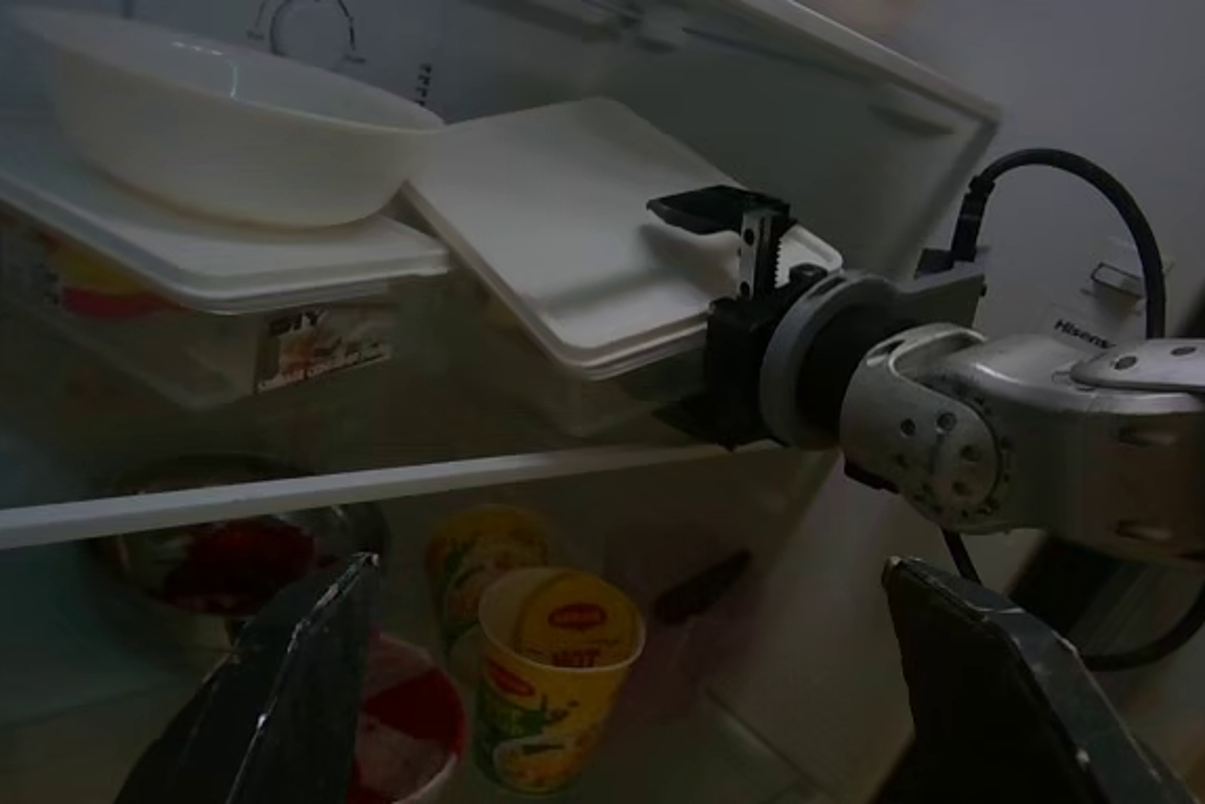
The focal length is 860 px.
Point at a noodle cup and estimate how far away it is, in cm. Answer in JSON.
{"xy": [555, 670], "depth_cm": 40.5}
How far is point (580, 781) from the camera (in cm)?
48.3
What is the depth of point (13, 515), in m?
0.25
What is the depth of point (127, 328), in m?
0.31
